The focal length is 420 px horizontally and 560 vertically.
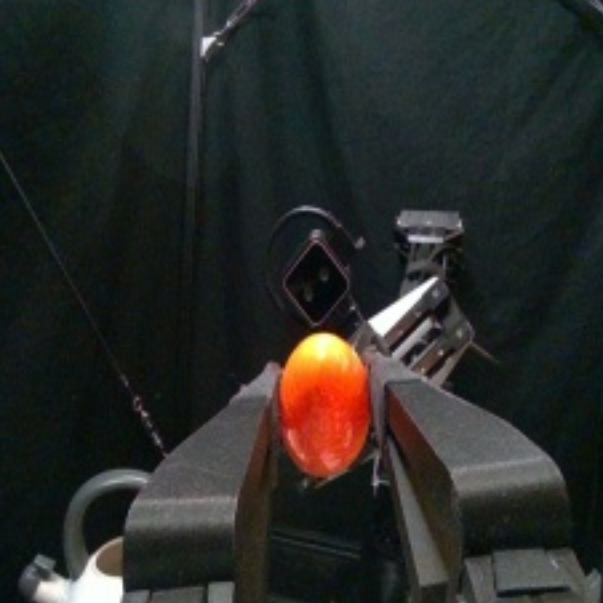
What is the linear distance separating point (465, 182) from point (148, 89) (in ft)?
1.722

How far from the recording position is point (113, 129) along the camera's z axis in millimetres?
627

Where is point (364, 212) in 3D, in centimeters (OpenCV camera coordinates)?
(10.5, -11.2, 70.1)

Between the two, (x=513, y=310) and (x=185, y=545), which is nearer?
(x=185, y=545)

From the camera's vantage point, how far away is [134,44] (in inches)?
25.76

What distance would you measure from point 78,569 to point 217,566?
0.349 metres

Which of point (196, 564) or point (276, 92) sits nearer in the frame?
point (196, 564)

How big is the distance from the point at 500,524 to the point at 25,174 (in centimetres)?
60.7

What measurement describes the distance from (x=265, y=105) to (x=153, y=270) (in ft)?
0.934

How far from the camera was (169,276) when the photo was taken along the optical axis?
72.6cm

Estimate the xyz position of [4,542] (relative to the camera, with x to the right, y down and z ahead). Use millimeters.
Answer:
(-355, 217, 504)

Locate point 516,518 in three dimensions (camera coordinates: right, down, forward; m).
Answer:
(0.037, 0.028, 0.070)

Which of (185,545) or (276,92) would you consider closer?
(185,545)

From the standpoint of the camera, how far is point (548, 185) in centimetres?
66.0

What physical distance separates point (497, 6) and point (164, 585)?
2.623 ft

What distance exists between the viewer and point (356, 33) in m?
0.704

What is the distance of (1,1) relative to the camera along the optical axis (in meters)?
0.501

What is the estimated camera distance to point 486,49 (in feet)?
2.213

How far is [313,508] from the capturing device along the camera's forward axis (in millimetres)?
738

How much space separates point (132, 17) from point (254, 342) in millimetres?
428

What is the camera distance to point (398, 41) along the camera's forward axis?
2.278 feet
